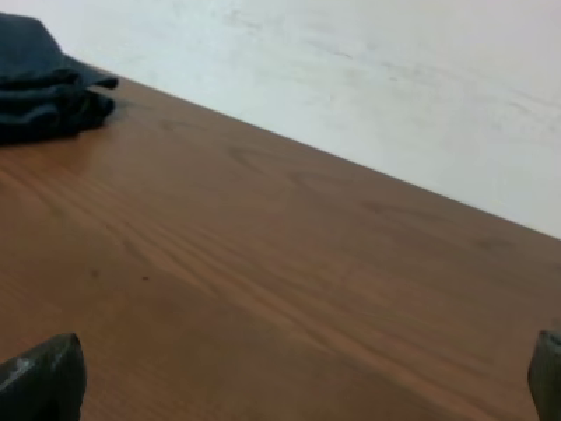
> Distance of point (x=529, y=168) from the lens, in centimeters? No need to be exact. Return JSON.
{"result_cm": 54}
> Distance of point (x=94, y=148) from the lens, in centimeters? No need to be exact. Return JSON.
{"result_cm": 54}
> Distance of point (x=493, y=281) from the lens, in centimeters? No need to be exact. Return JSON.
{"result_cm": 45}
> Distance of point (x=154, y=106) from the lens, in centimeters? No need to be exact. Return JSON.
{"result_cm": 68}
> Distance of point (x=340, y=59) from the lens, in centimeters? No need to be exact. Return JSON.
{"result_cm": 59}
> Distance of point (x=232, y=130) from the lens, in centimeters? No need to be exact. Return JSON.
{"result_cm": 66}
